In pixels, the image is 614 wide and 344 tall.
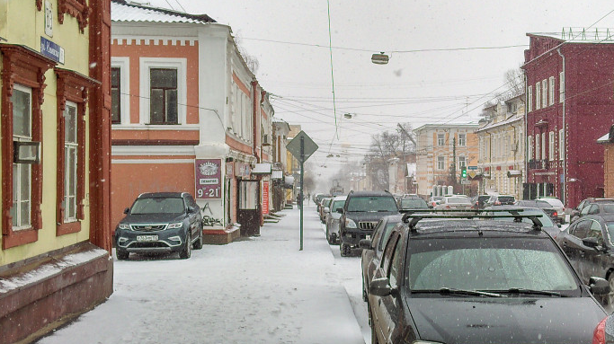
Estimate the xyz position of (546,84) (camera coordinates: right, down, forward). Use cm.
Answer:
(1869, -683, 5396)

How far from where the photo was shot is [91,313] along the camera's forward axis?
387 inches

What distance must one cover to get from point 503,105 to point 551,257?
6790cm

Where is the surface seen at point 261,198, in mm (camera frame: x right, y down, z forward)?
(-2600, 1503, 41168)

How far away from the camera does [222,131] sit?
2275cm

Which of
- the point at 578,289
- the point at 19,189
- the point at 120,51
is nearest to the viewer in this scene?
the point at 578,289

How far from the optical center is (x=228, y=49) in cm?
2397

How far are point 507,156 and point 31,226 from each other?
6021 cm

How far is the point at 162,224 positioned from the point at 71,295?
25.1 feet

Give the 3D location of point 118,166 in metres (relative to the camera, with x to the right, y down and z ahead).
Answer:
(-5.99, -0.17, 23.23)

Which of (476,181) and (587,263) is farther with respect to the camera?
(476,181)

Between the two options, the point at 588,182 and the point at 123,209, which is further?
the point at 588,182

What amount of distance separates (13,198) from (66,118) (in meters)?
2.24

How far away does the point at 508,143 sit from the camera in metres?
65.0

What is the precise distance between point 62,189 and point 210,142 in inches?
500

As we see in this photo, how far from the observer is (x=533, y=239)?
619 cm

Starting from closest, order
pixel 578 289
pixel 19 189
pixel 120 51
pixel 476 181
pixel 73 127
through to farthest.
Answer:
pixel 578 289 → pixel 19 189 → pixel 73 127 → pixel 120 51 → pixel 476 181

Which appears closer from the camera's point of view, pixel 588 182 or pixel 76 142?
pixel 76 142

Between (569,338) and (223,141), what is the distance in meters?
18.8

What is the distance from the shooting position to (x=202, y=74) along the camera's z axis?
2290cm

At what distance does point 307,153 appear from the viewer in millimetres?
19011

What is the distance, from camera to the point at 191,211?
1896 cm

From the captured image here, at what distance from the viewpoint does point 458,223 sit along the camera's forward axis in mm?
6595
